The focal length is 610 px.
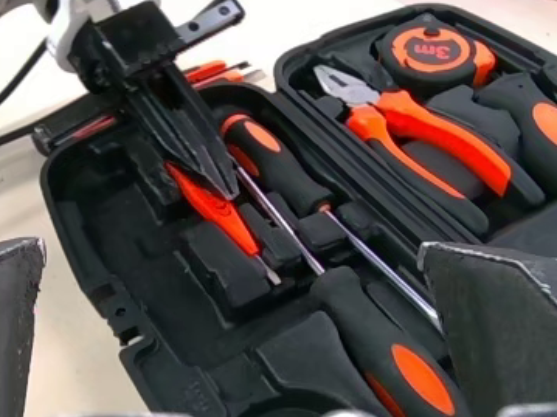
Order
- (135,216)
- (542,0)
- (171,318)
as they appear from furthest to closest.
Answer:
(542,0) → (135,216) → (171,318)

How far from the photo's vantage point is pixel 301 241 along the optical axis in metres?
0.289

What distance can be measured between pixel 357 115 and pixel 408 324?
0.125 meters

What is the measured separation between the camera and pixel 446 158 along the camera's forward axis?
1.073 ft

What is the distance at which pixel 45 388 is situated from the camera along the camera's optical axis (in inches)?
10.11

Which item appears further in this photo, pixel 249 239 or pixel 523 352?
pixel 249 239

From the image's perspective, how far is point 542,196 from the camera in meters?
0.305

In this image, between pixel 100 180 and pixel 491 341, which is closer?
pixel 491 341

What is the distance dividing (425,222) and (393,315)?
4.8 centimetres

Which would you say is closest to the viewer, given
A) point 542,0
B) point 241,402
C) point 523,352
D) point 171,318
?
point 523,352

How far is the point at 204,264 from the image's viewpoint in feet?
0.909

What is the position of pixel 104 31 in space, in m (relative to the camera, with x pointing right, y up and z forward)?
(-0.079, 0.081, 0.278)

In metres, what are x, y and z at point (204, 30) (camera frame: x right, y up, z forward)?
(-0.036, 0.086, 0.299)

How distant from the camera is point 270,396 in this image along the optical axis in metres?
0.238

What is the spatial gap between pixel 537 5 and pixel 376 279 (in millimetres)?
295

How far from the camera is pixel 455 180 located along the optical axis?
317mm

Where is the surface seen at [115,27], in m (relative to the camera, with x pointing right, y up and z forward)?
(-0.075, 0.084, 0.280)

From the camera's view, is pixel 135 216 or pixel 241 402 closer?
pixel 241 402

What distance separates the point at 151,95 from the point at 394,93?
13.4cm

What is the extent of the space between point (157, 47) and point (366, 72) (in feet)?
0.463

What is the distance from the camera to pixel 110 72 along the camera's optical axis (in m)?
0.290

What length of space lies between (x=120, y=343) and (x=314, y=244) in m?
0.097

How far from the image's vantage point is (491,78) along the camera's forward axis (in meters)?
0.376
